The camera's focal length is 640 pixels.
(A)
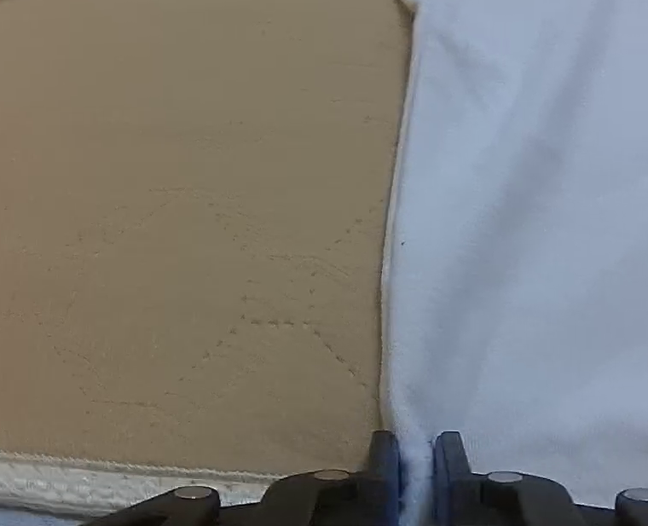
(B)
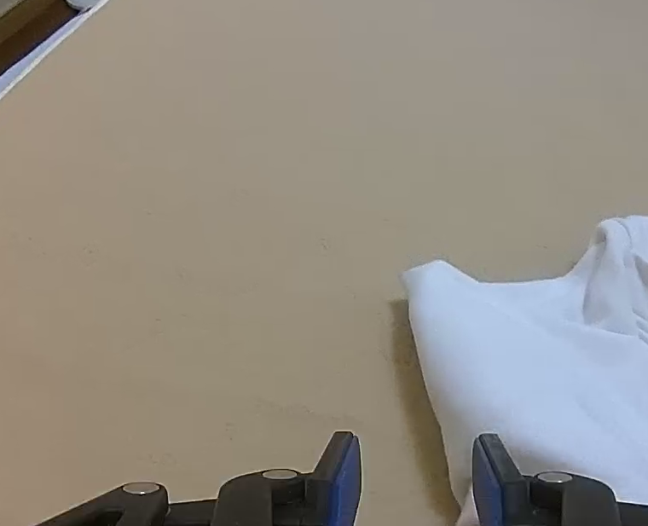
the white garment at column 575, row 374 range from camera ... 230 millimetres
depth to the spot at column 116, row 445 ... 228 millimetres
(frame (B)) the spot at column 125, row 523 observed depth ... 85 millimetres
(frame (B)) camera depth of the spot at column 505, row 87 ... 465 millimetres
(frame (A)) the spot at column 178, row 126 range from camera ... 199 millimetres
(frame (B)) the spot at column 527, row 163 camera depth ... 391 millimetres
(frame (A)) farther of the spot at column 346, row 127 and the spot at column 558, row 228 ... the spot at column 346, row 127
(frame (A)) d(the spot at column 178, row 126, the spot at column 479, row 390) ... 124 millimetres
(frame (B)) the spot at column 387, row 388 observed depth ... 257 millimetres
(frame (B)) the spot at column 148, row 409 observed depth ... 241 millimetres
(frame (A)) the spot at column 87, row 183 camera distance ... 185 millimetres
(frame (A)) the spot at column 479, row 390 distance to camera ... 148 millimetres
